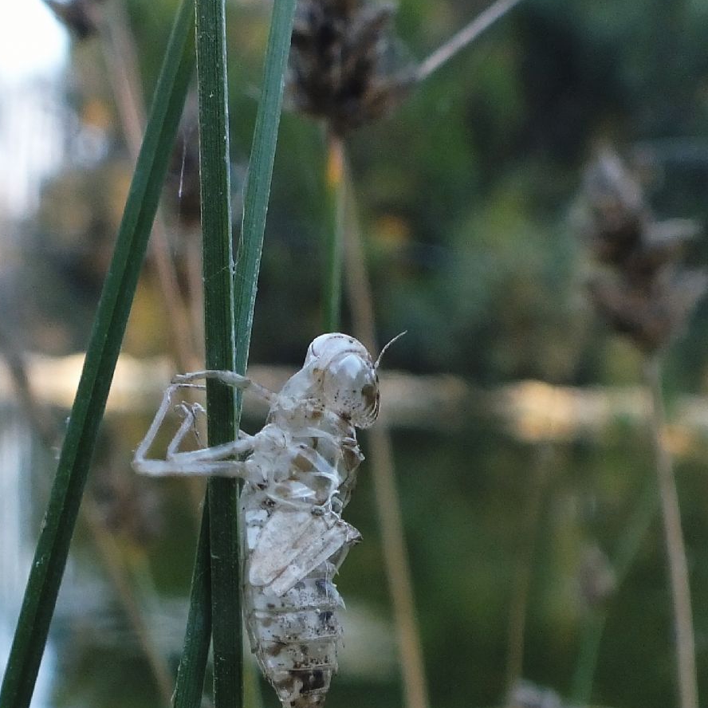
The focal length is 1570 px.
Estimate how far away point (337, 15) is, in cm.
16.2
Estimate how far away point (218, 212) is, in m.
0.107
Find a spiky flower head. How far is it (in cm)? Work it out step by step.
Location: (637, 259)
Endpoints: (600, 152), (668, 342)
Size in pixels = √((668 - 600)² + (342 - 152)²) = 202 px
Real size ≈ 2.6 cm
Depth = focal length × real size / size in pixels = 1570 × 2.6 / 202 = 20.2 cm
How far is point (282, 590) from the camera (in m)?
0.124
